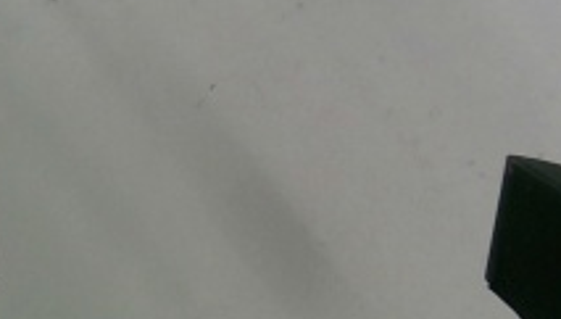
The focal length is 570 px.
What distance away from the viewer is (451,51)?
0.689 ft

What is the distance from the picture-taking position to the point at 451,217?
0.703ft

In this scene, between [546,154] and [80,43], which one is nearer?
[80,43]

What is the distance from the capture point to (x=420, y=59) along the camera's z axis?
209 mm

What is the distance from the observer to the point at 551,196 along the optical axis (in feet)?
0.30

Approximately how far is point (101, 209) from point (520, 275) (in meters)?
0.14

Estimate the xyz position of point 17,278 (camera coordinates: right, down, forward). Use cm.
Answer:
(-9.5, 4.3, 19.6)

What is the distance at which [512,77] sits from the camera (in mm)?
213

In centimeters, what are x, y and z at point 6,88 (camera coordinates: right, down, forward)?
(-9.7, -2.5, 19.1)

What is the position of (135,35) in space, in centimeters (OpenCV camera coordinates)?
(-5.1, -4.4, 19.5)

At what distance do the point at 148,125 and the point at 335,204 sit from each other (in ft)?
0.23

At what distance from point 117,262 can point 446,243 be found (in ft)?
0.38

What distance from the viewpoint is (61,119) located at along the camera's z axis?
0.637ft

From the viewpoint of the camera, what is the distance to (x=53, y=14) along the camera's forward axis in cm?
19.1

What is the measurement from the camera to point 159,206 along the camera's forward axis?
0.659 ft

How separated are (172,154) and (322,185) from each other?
5.4 centimetres

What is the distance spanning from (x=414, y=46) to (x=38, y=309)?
0.537 feet

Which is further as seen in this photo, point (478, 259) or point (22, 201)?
point (478, 259)

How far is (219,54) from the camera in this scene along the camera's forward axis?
7.86 inches

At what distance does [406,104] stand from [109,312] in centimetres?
12.9
